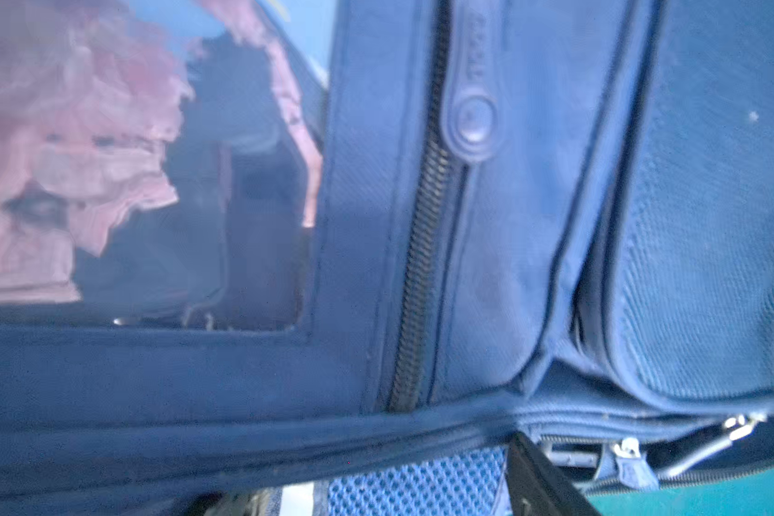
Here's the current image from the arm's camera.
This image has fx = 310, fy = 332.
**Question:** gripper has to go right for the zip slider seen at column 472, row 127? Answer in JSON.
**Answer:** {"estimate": true}

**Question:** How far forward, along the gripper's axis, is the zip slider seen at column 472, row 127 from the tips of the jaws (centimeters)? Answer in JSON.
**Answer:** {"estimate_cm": 1.0}

